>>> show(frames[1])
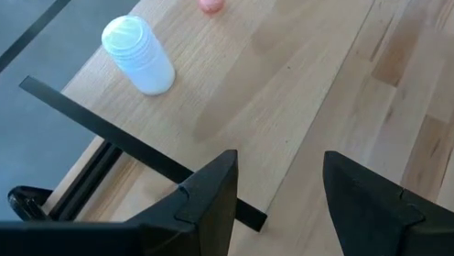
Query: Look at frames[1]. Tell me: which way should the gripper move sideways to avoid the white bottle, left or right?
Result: Right
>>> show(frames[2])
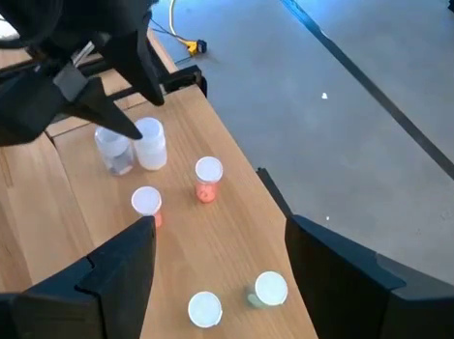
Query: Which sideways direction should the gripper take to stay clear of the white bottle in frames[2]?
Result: Right
